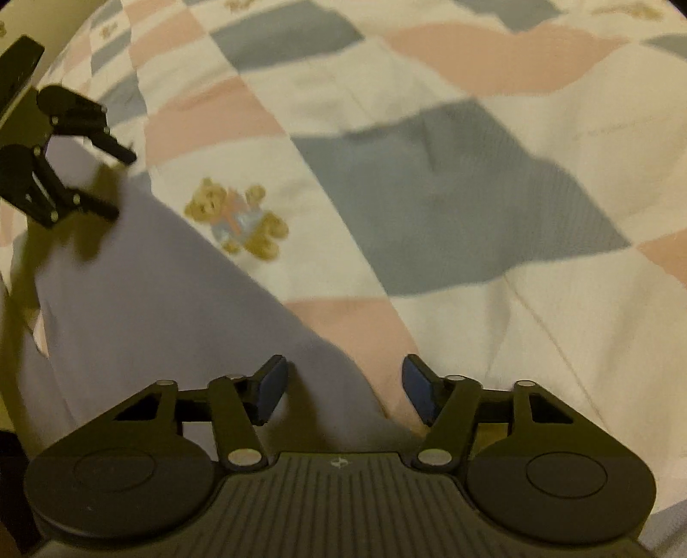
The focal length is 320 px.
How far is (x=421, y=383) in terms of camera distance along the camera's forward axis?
108 mm

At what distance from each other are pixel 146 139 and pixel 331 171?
0.214m

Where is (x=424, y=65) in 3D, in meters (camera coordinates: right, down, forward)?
(0.061, -0.172, 0.192)

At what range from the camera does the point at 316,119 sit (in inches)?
8.43

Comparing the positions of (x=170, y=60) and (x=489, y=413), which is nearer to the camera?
(x=489, y=413)

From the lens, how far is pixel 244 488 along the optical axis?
0.159ft

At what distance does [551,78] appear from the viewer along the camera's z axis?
134 mm

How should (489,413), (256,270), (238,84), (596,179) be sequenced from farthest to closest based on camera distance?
(238,84), (256,270), (596,179), (489,413)

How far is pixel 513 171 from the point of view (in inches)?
5.68

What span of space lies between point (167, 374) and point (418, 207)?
188 millimetres

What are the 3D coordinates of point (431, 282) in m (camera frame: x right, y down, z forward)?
(0.045, -0.006, 0.161)

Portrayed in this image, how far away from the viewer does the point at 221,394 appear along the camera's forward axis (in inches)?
3.30

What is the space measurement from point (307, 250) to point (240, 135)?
4.51 inches

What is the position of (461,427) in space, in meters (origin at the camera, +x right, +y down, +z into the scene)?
(0.027, 0.031, 0.067)

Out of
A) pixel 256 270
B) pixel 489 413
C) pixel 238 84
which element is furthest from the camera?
pixel 238 84

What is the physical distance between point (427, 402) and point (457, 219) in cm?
10.4

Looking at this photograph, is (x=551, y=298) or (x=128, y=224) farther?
(x=128, y=224)

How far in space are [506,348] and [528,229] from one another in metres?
0.056

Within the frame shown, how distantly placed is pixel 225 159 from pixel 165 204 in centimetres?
5.8

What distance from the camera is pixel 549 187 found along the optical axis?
0.416ft

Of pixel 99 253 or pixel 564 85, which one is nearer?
pixel 564 85

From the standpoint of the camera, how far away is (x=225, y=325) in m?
0.183

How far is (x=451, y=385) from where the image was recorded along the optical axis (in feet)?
0.308
